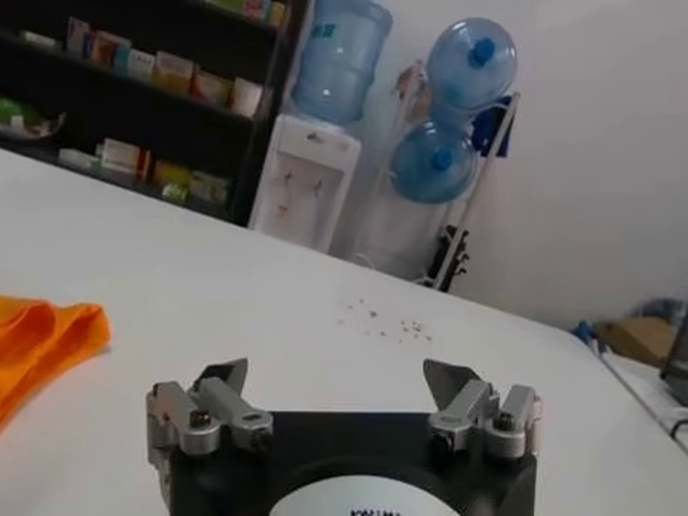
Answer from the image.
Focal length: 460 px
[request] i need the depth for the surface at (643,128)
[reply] 185.9 centimeters
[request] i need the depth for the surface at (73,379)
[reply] 29.7 centimeters
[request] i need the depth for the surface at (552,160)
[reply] 190.4 centimeters
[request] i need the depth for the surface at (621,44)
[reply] 175.9 centimeters
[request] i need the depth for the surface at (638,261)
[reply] 204.3 centimeters
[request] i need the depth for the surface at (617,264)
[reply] 205.0 centimeters
